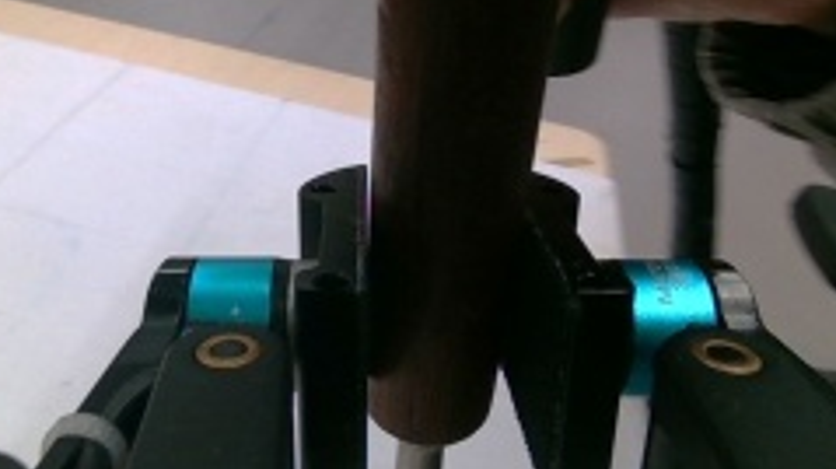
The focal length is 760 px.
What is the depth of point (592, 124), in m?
2.096
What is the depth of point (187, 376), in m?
0.066
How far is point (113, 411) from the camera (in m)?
0.070
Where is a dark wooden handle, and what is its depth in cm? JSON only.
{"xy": [466, 8], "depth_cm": 7.6}
